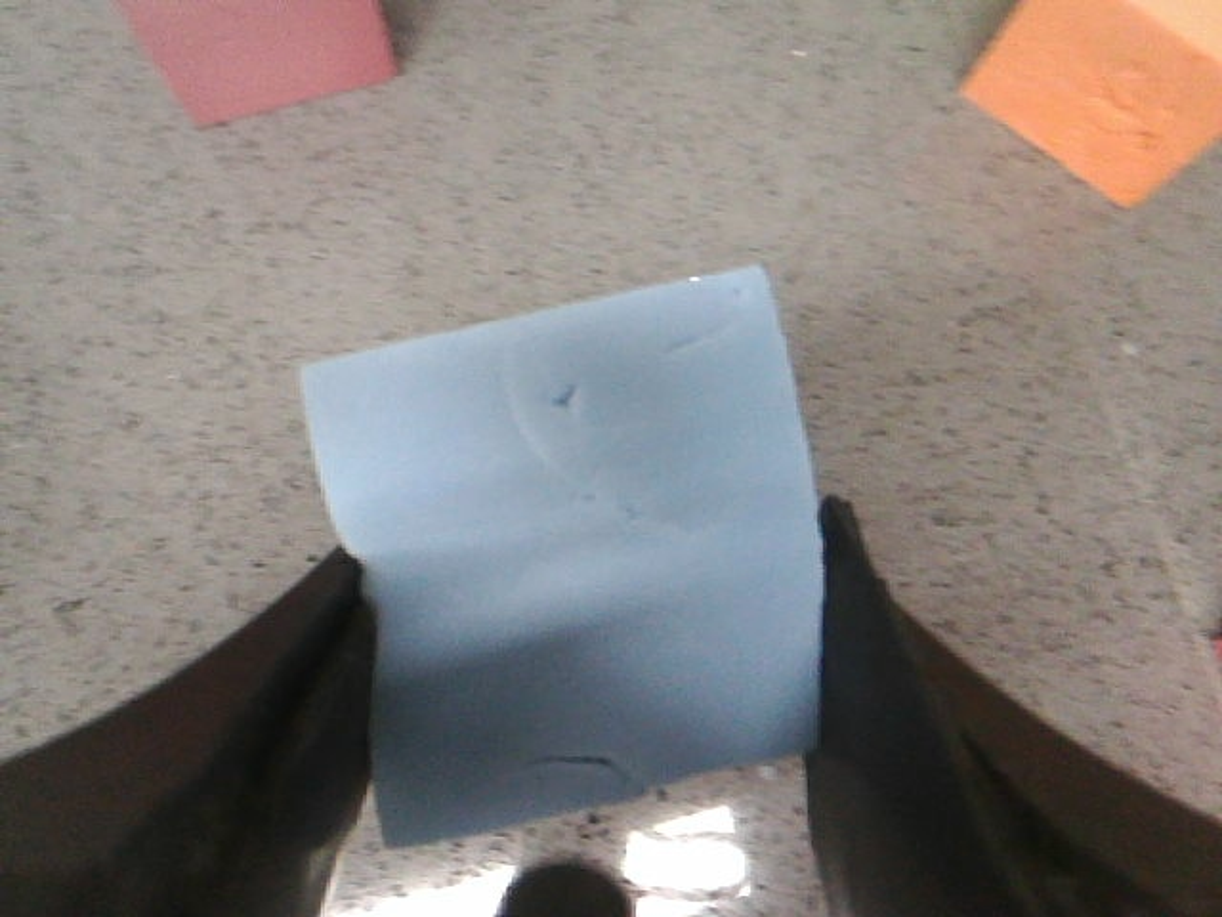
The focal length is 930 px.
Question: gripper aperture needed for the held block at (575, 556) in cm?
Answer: 5.3 cm

